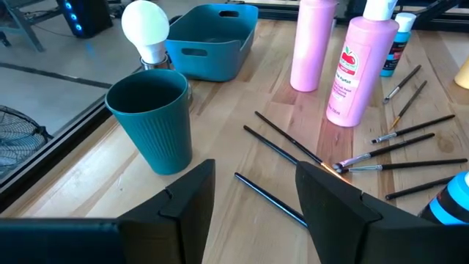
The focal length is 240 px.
- Shove the pink paint bottle at (371,31) toward the teal cup: does it go left or right in this picture?
- left
- If the pink paint bottle at (371,31) slides right in the image, does the sideways gap between it and the teal cup get smaller?
- no
- If you read the image row by row starting at the bottom edge, which of the pink paint bottle at (371,31) or the teal cup comes up first?
- the teal cup
- Relative to the light bulb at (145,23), is a rightward gripper move in the camera view a move toward or away from it?
- away from
- In an upside-down mirrored copy of this picture, flipped only top to bottom, which half holds the light bulb: left or right?
- left
